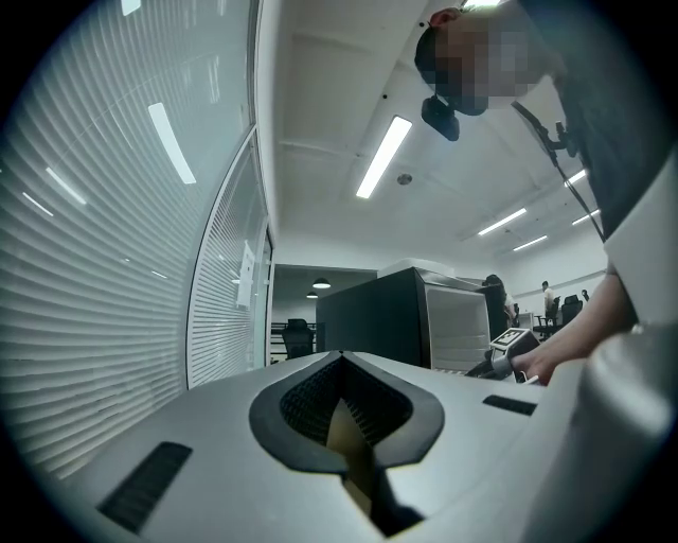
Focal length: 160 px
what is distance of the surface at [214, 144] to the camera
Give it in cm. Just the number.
48
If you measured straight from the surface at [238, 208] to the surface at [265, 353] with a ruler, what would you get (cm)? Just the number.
221
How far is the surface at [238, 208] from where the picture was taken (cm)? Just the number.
93
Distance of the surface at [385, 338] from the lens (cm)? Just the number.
23
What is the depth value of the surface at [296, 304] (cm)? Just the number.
345
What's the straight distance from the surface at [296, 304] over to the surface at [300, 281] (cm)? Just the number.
54
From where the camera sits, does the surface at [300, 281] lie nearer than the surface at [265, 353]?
No.
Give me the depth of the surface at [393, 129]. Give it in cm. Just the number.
125
